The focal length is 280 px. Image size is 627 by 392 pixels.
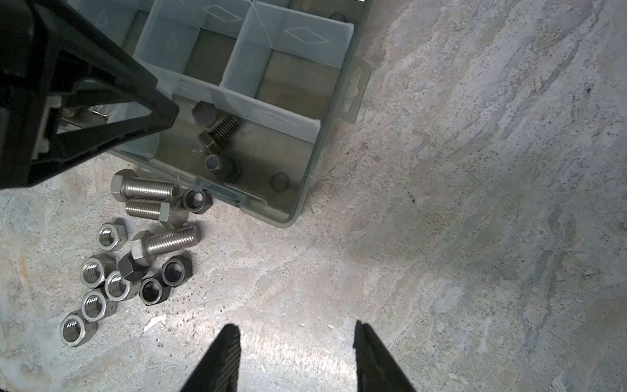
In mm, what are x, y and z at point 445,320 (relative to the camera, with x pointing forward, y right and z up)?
(213, 94, -84)

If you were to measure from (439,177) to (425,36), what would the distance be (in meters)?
0.11

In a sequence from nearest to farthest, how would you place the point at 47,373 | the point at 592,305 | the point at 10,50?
the point at 10,50
the point at 592,305
the point at 47,373

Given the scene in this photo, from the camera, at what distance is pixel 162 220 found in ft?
0.69

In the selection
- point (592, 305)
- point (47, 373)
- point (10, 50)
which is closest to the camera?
point (10, 50)

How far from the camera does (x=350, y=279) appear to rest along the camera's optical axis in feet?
0.72

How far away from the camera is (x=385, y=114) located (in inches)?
9.01

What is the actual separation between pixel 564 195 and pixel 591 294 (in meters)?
0.06

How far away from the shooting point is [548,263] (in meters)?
0.21

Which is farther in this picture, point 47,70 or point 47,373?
point 47,373

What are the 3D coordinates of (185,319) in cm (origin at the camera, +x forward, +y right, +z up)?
(22.7, -10.6, -9.5)

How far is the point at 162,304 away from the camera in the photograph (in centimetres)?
22.9

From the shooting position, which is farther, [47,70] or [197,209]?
[197,209]

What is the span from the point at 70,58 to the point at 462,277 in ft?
0.83

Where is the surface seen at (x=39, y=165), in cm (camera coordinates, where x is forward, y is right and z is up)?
(10.9, -11.6, 1.2)

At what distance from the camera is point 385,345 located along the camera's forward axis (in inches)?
8.43

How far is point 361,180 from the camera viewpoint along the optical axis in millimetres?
226

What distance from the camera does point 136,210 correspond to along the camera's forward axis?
223 millimetres

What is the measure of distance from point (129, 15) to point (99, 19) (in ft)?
0.11

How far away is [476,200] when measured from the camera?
21.8 centimetres

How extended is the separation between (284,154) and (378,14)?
0.14m

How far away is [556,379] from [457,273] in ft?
0.28

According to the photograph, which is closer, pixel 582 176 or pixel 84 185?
pixel 582 176
